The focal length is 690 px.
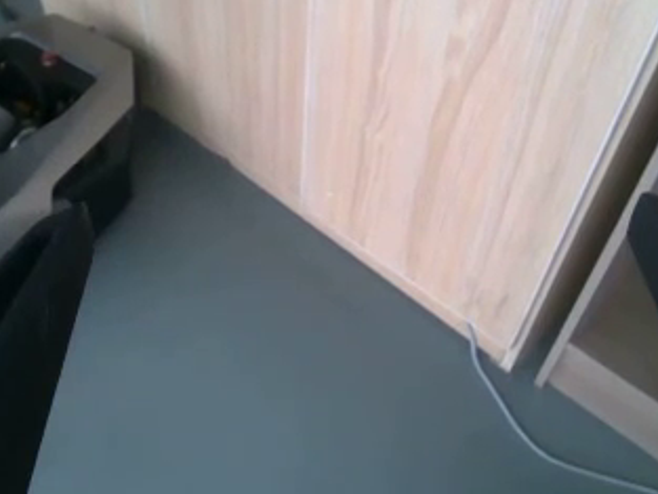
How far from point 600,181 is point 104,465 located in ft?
2.390

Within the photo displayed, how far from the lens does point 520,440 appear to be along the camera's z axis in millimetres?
1011

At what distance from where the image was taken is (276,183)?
1.181 m

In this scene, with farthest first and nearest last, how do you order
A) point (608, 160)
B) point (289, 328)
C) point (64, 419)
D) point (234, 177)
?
1. point (234, 177)
2. point (289, 328)
3. point (64, 419)
4. point (608, 160)

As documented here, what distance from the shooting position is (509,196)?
861mm

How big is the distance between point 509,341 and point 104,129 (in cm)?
68.3

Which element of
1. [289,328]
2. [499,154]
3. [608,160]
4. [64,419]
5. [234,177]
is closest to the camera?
[608,160]

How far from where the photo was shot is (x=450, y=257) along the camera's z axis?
98.9 cm

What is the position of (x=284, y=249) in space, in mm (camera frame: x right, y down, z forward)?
(-77, 5, 1192)

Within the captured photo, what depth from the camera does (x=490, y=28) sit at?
75.3 centimetres

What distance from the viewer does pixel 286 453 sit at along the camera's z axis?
968 millimetres

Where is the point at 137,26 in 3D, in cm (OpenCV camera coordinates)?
(-33.8, -38.7, 120.7)

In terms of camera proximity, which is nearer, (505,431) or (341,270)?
(505,431)

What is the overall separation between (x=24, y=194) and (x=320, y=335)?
486 millimetres

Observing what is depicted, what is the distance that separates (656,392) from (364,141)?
51.8 centimetres

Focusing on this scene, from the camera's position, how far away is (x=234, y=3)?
1.004 meters

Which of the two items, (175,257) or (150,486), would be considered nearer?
(150,486)

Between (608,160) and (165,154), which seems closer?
(608,160)

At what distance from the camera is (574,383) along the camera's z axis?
1033 millimetres

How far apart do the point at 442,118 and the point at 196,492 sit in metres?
0.585

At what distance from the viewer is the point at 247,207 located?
4.084 ft

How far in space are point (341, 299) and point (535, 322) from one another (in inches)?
12.29

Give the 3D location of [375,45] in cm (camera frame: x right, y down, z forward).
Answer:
(5.6, -25.0, 86.8)
